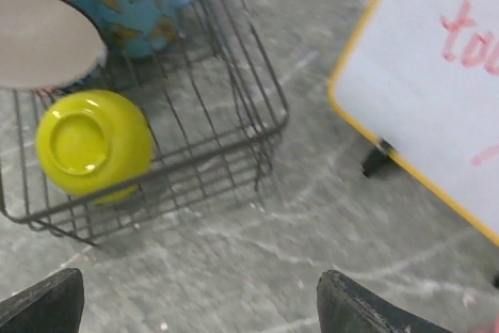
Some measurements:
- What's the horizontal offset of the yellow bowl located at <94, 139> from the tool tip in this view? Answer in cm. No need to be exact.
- 11 cm to the left
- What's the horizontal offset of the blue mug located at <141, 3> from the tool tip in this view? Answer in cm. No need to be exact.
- 8 cm to the left
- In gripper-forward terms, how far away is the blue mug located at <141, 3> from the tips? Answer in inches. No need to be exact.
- about 16 in
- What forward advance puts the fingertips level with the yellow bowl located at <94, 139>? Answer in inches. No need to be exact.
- about 10 in
